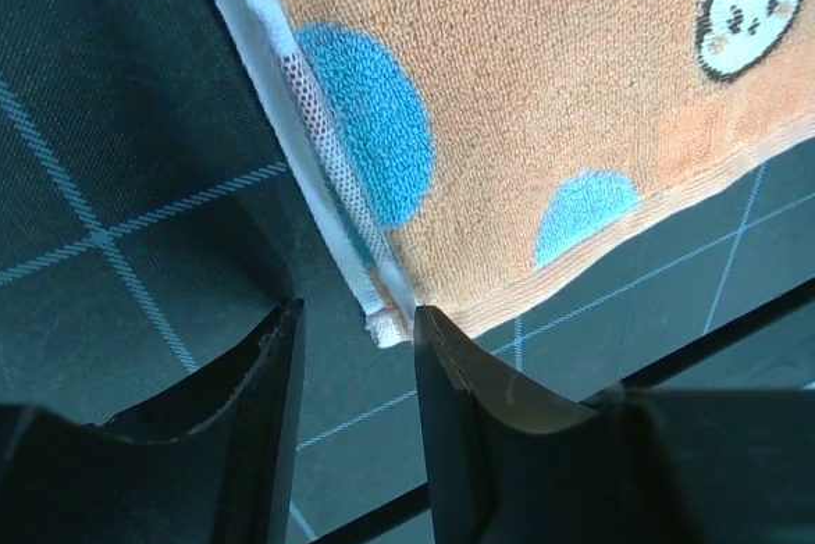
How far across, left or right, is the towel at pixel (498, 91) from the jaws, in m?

right 0.033 m

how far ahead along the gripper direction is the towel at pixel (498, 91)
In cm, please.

about 2.8 cm

